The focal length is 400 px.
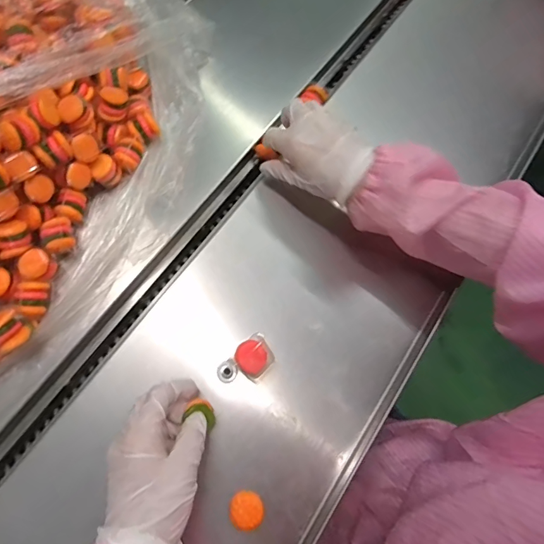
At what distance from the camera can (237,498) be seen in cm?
35.7

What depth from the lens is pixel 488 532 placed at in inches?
10.87

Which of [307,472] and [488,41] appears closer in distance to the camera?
[307,472]

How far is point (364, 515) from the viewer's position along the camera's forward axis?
456mm

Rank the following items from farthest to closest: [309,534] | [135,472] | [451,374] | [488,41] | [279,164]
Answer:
[451,374], [488,41], [279,164], [309,534], [135,472]

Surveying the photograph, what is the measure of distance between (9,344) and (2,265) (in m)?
0.08

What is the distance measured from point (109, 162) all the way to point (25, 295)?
0.523 feet

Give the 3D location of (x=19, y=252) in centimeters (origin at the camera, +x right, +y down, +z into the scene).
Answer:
(-24.2, -2.0, 36.1)

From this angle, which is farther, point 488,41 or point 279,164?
point 488,41

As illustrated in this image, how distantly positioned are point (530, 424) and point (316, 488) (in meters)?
0.18

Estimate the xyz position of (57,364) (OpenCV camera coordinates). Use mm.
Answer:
(-208, 88, 378)

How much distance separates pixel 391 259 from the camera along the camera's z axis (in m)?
0.45

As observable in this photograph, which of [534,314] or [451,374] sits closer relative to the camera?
[534,314]

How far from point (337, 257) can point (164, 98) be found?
0.28 meters

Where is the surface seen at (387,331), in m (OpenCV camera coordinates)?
(0.111, 0.056, 0.418)

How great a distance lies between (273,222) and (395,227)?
0.459ft

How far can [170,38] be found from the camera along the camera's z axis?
43.7cm

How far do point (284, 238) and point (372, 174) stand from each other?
0.403 ft

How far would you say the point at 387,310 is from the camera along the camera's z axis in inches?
16.73

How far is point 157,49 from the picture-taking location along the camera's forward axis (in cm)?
43.9

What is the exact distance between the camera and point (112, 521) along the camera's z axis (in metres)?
0.28

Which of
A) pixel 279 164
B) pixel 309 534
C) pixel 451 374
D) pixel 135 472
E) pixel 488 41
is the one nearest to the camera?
pixel 135 472

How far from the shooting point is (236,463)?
1.232 feet
